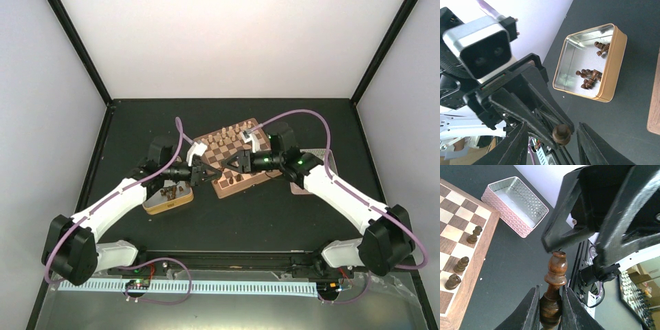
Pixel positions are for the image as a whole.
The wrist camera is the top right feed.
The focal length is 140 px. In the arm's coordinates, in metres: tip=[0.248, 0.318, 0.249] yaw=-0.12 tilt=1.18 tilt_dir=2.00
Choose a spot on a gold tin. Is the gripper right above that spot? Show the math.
Gold tin: at (616, 65)
Going straight down, the gripper lands at: (571, 131)
Gap right in the picture ≈ -0.036 m (measured in the arm's xy plane; from this camera angle, the point appears right of the landing spot)
Gap up in the picture ≈ 0.161 m
Picture right, in the arm's axes = (cos(yaw), sin(yaw)) = (cos(-0.12), sin(-0.12)) = (0.993, -0.120)
Picture up, in the arm's axes = (-sin(yaw), cos(yaw)) = (0.120, 0.993)
Move = gap right × picture right + gap up × picture up = -0.036 × (0.993, -0.120) + 0.161 × (0.120, 0.993) = (-0.016, 0.164) m
Target = tip + move = (0.248, 0.318) + (-0.016, 0.164) = (0.232, 0.482) m
Distance to move = √((-0.016)² + 0.164²) = 0.165 m
Lined up (within 0.02 m)? 0.165 ≥ 0.02, so no
